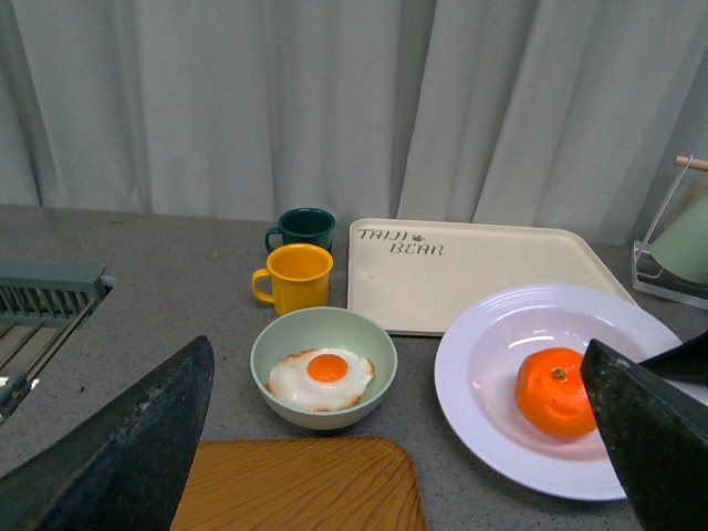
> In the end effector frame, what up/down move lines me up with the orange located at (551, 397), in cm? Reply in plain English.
Approximately 20.9 cm down.
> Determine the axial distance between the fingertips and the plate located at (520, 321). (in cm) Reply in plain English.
31.2 cm or so.
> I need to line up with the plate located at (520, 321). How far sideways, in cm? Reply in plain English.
Close to 17.3 cm to the right.
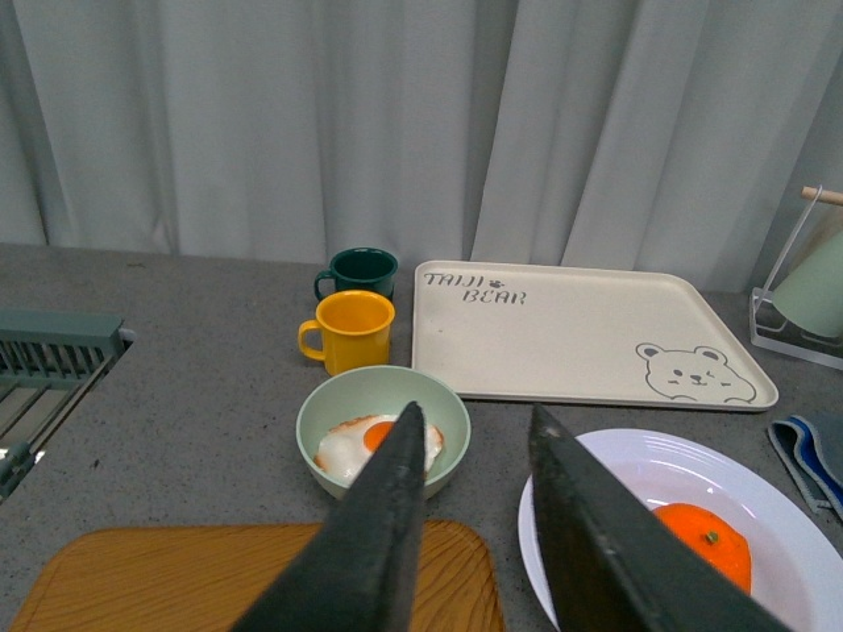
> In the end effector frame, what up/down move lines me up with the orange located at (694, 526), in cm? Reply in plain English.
Approximately 21.9 cm down.
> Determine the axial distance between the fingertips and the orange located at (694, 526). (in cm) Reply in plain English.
15.1 cm or so.
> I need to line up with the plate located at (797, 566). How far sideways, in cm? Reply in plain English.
Close to 25.5 cm to the right.
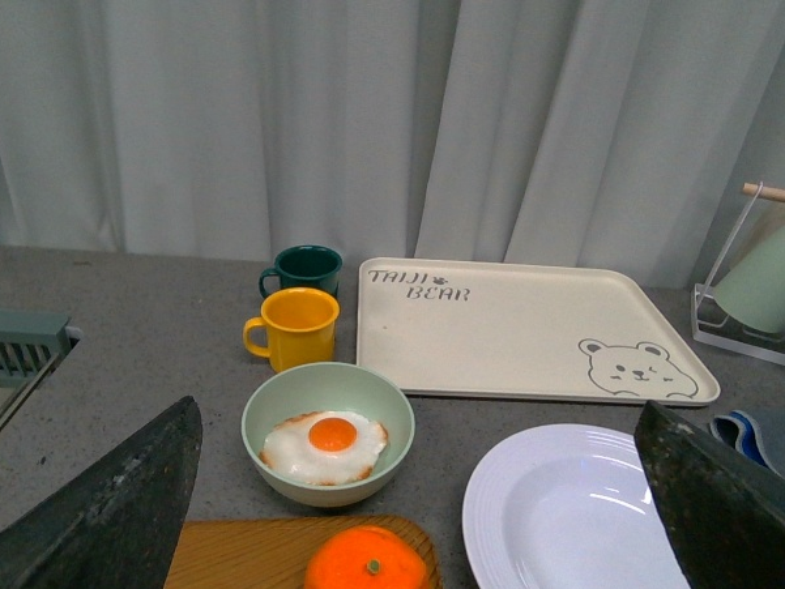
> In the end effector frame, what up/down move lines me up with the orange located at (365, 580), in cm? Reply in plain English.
Approximately 19.9 cm down.
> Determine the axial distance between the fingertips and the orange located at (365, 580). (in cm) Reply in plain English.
9.7 cm or so.
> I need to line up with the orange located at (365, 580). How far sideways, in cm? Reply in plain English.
Close to 1.1 cm to the left.
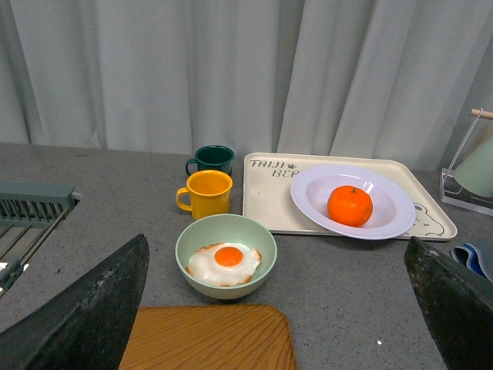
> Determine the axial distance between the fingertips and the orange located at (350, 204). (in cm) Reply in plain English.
35.0 cm or so.
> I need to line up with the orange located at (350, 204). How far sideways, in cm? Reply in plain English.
Close to 16.3 cm to the right.
